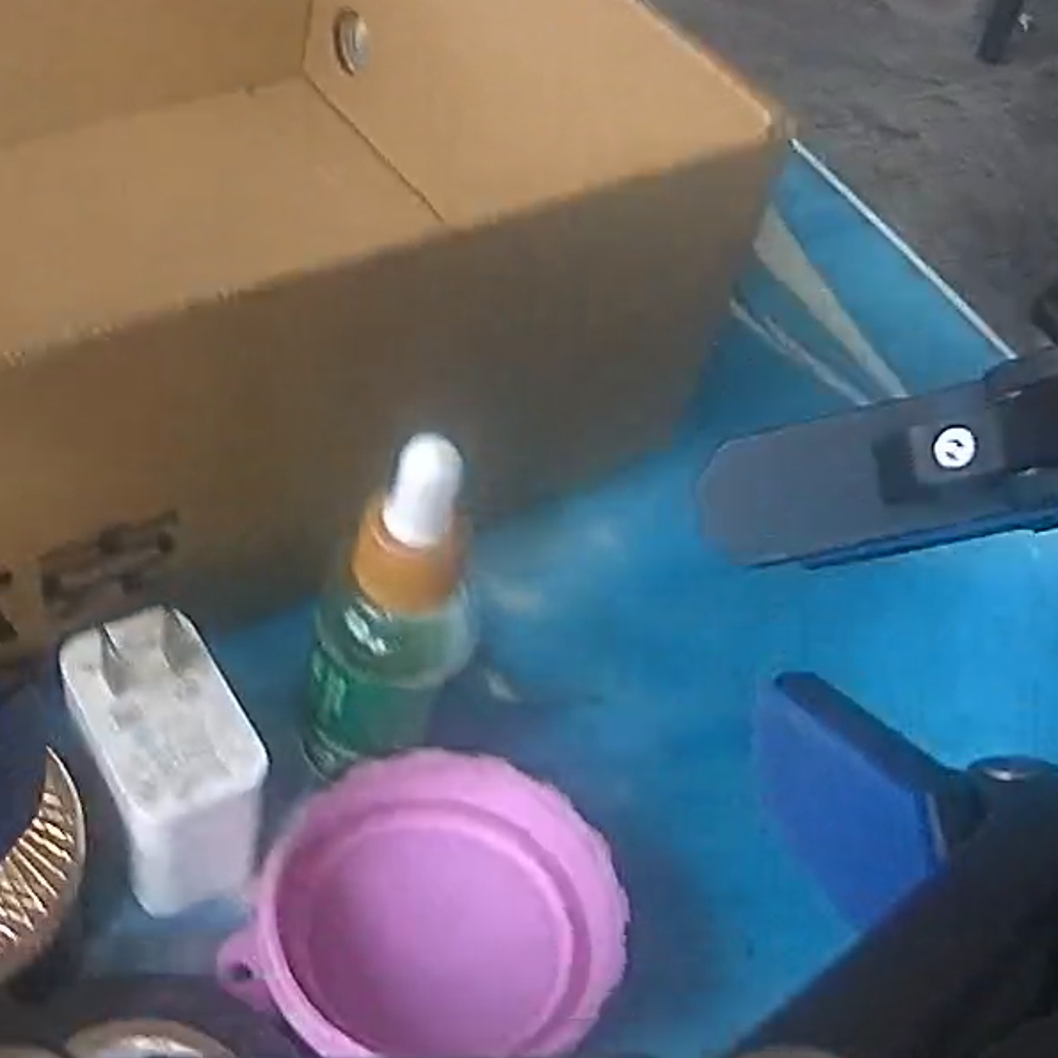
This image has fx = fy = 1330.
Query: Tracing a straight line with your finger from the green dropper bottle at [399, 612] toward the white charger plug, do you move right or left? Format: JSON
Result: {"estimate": "left"}
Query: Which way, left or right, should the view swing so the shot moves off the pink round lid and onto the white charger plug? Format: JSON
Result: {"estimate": "left"}
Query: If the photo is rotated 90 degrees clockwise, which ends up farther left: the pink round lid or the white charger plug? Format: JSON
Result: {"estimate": "the pink round lid"}
